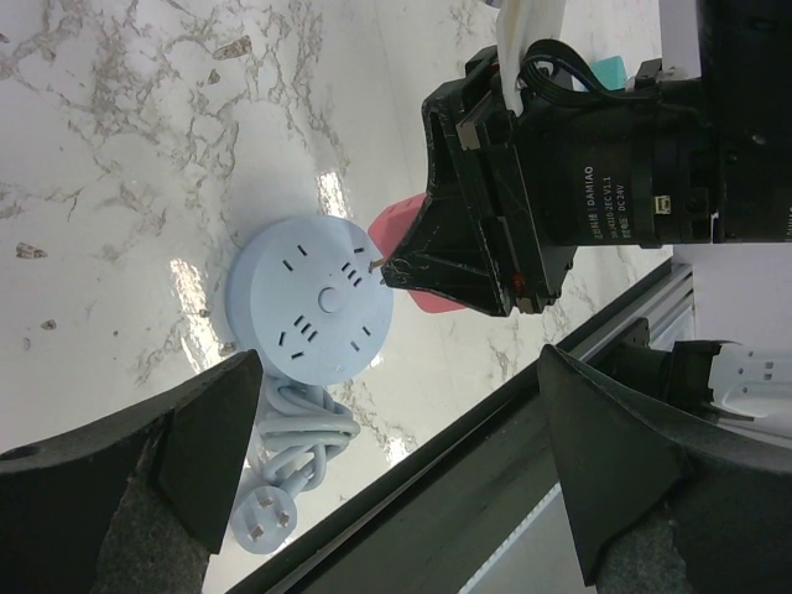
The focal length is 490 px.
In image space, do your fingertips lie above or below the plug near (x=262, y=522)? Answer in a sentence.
The fingertips appear above the plug near (x=262, y=522) in the image.

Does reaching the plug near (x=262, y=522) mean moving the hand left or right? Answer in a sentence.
For alignment with the plug near (x=262, y=522), the direction of travel is left.

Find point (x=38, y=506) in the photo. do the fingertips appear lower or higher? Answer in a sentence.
In the photo, the fingertips appear higher than point (x=38, y=506).

